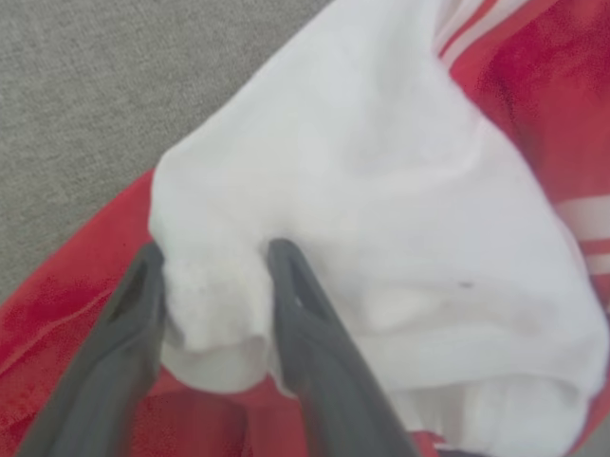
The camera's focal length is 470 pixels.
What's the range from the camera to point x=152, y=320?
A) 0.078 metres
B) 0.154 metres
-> A
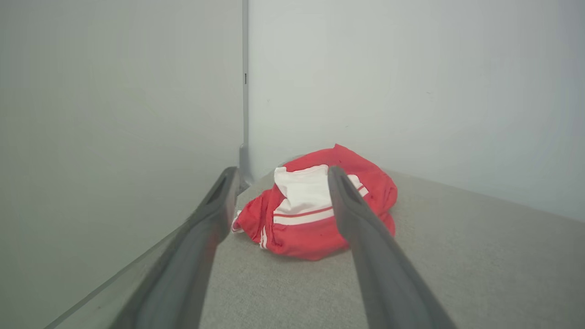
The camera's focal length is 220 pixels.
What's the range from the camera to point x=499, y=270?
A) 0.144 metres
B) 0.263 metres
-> B
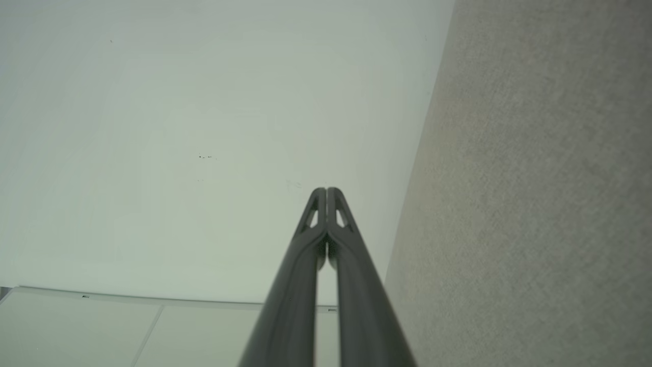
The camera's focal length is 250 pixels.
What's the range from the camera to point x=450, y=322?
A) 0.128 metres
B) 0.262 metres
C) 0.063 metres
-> B
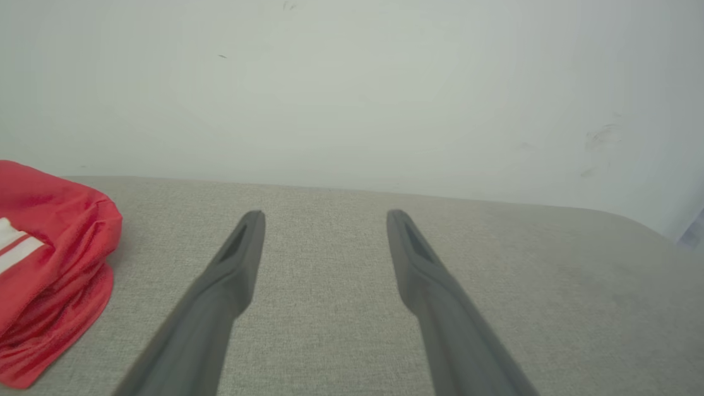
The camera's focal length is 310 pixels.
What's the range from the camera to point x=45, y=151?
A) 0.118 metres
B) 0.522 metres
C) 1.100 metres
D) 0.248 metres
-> B
